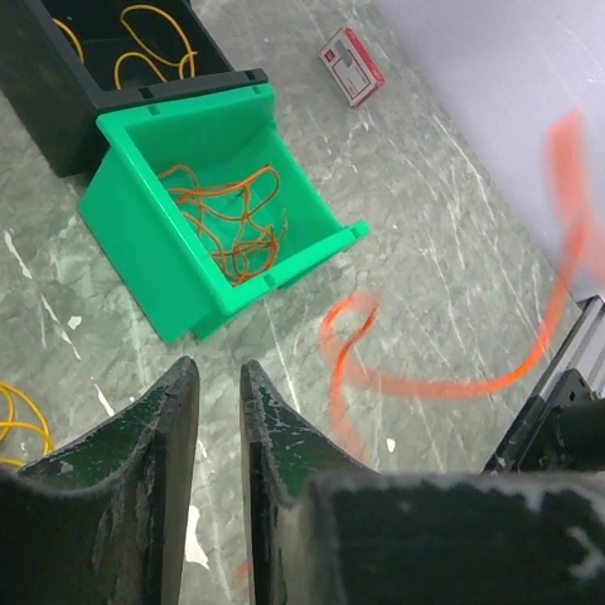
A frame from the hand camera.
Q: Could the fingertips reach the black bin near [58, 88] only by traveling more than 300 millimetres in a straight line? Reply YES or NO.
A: NO
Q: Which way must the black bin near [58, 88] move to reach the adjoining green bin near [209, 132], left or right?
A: right
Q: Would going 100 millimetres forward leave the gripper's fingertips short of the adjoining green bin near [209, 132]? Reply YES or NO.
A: YES
